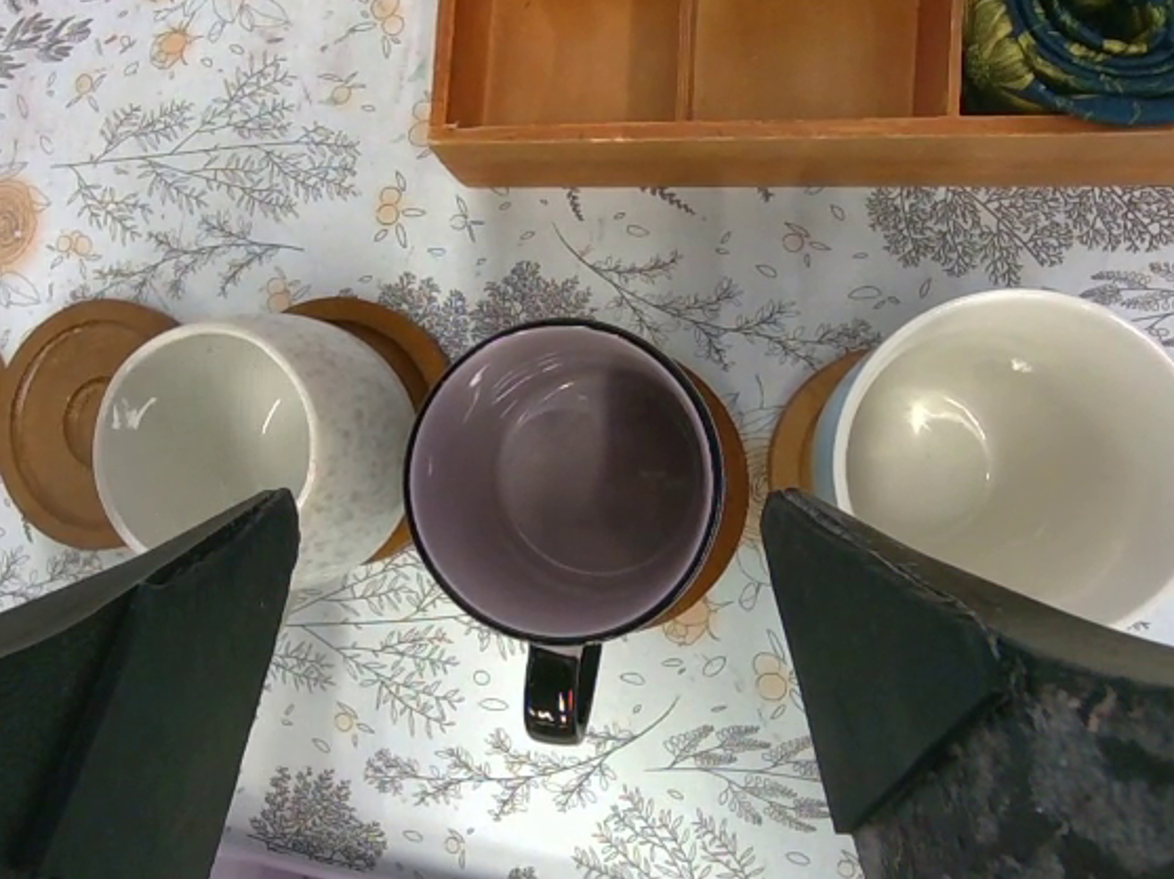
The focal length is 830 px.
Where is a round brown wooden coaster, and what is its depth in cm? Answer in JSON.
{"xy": [55, 377], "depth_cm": 36.3}
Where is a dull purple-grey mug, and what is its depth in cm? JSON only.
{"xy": [564, 459], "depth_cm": 30.9}
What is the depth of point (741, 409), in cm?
30.7
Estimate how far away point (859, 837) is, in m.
0.108
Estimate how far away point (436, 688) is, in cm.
32.6
